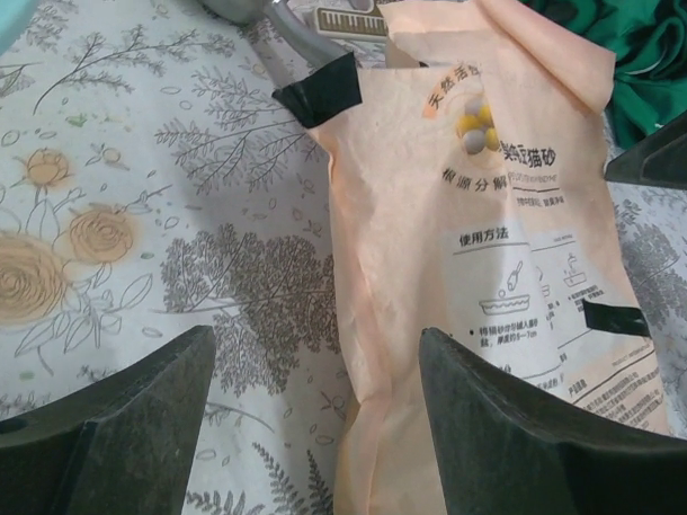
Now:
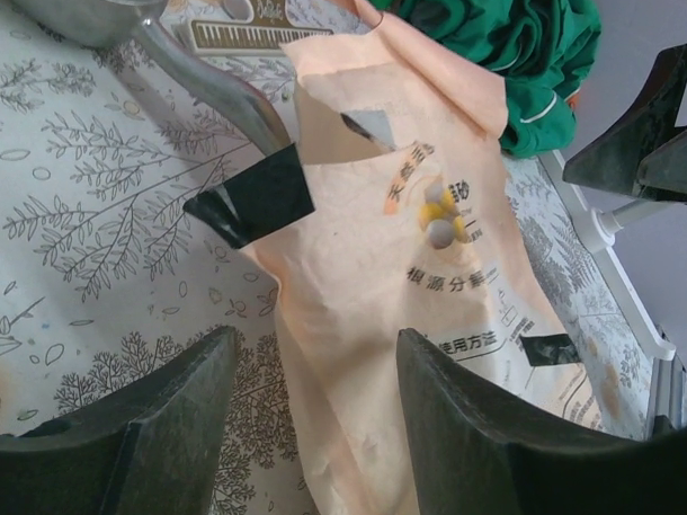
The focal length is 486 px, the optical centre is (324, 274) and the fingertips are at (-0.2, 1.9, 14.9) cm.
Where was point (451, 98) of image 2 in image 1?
[548, 68]
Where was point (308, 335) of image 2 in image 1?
[348, 203]
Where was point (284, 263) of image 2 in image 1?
[336, 142]
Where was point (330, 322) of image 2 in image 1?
[365, 194]
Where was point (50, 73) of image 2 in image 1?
[204, 40]
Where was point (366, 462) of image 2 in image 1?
[386, 325]
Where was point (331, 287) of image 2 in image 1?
[370, 166]
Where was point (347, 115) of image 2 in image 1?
[423, 62]
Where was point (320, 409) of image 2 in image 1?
[352, 266]
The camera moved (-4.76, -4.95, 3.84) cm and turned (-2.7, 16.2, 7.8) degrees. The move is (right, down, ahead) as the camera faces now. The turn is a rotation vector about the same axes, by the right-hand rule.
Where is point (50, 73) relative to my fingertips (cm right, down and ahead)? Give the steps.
Match in image 1: (204, 40)
Lens distortion: small
Corrected for the turn = (204, 40) rotated by (2.7, -16.2, -7.8) degrees = (-2, 9)
Disparity in y = 9 - 73 = -64 px
Pixels from centre = 9 - 274 = -265 px
Depth = (focal length × move down - pixels from centre × move ahead) / disparity = (486 × (-4.95) - (-265) × 3.84) / (-64) = (-2405.7 - (-1017.6)) / (-64) = -1388.1 / (-64) = 21.7 cm
Right of the camera ≈ -12.4 cm
Down from the camera ≈ -9.1 cm
From the fingertips = (right, down, depth) - fingertips = (-12.4, -9.1, 21.7) - (-0.2, 1.9, 14.9) = (-12.2, -11.0, 6.8) cm
Between the fingers? no
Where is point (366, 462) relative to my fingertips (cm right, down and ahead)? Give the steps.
Match in image 1: (386, 325)
Lens distortion: small
Corrected for the turn = (386, 325) rotated by (2.7, -16.2, -7.8) degrees = (253, 302)
Disparity in y = 302 - 462 = -160 px
Pixels from centre = 302 - 274 = 28 px
Depth = (focal length × move down - pixels from centre × move ahead) / disparity = (486 × (-4.95) - 28 × 3.84) / (-160) = (-2405.7 - 107.52) / (-160) = -2513.22 / (-160) = 15.7 cm
Right of the camera = (x - centre x) × depth / focal length = (366 - 324) × 15.7 / 486 = 1.4 cm
Down from the camera = (y - centre y) × depth / focal length = (462 - 274) × 15.7 / 486 = 6.1 cm
From the fingertips = (right, down, depth) - fingertips = (1.4, 6.1, 15.7) - (-0.2, 1.9, 14.9) = (1.6, 4.2, 0.8) cm
Between the fingers? no
